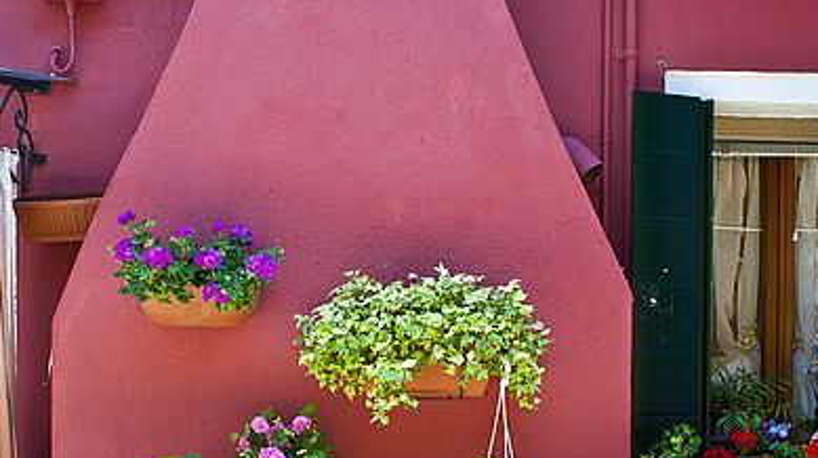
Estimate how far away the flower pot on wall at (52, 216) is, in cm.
527.7
